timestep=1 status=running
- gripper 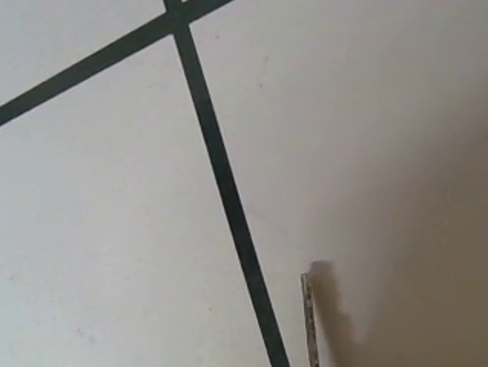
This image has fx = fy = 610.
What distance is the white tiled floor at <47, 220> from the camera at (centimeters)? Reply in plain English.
Its depth is about 13.6 cm.
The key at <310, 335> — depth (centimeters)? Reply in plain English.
The camera is 10.0 cm from the key at <310, 335>.
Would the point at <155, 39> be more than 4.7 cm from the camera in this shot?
yep
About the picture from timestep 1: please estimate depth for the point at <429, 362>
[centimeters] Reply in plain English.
Roughly 9.0 cm.
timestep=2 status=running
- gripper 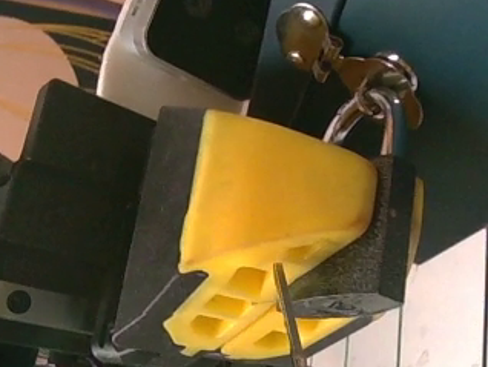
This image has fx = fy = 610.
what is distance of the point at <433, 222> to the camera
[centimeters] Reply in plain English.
16.2 cm or so.
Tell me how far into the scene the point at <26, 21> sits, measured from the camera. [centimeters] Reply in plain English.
It's about 85.8 cm away.
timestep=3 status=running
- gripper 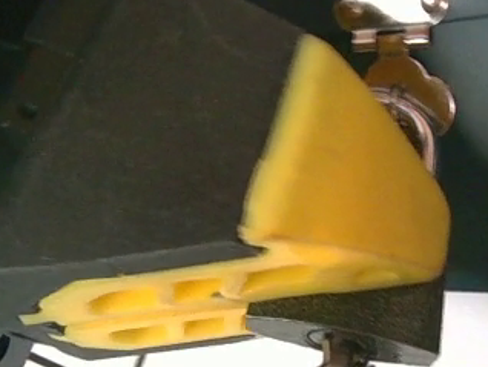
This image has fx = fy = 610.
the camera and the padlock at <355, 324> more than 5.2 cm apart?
yep
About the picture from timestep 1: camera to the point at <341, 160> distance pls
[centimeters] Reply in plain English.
Roughly 9.5 cm from the viewpoint.
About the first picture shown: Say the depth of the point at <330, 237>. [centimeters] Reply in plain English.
Somewhere near 9.8 cm.
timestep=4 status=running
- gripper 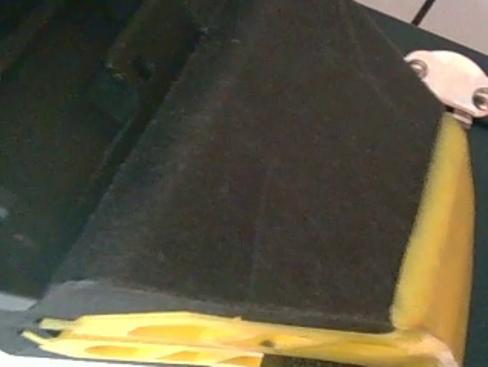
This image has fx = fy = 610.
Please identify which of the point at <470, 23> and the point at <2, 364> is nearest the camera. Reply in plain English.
The point at <2, 364> sits closer.
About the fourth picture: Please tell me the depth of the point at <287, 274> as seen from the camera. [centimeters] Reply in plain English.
I'd estimate 6.4 cm.
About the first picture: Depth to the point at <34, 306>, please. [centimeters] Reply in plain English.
Somewhere near 14.2 cm.
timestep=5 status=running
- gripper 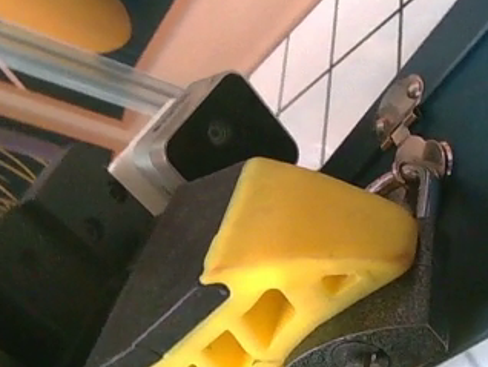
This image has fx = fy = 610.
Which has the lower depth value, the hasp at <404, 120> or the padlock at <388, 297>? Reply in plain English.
Closer: the padlock
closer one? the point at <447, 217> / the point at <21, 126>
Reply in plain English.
the point at <447, 217>
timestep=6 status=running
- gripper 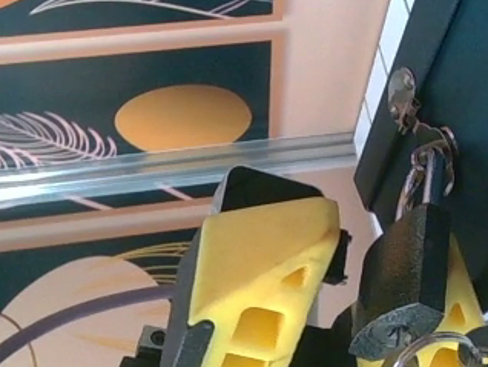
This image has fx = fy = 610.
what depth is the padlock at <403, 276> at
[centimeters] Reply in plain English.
Close to 12.7 cm.
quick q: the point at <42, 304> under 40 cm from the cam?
nope
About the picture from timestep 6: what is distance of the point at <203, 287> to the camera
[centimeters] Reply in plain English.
About 13.6 cm from the camera.
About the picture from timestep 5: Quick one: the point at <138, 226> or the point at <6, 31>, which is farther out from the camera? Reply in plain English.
The point at <6, 31>, I'd say.
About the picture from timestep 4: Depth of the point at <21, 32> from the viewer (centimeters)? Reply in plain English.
Somewhere near 6.4 cm.
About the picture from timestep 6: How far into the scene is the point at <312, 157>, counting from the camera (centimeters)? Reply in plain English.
I'd say 88.8 cm.
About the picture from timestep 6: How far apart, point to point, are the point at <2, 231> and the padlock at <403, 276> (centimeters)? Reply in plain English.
About 83.6 cm, straight-line.
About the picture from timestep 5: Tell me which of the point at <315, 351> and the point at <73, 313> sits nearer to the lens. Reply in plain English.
the point at <315, 351>
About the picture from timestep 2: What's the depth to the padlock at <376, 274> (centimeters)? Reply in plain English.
10.7 cm or so.
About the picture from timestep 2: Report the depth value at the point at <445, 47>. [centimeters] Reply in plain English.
Estimated at 10.9 cm.
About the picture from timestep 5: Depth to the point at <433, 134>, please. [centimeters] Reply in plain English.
I'd estimate 14.1 cm.
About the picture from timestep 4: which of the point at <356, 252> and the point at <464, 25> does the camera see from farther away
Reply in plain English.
That's the point at <464, 25>.
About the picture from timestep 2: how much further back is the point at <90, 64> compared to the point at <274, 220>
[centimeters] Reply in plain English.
Around 74.7 cm, I think.
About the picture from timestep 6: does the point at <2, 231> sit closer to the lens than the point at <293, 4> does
nope
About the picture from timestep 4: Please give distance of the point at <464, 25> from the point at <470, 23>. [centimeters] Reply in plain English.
It's about 0.3 cm.
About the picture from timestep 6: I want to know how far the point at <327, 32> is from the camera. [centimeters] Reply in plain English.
I'd estimate 68.3 cm.
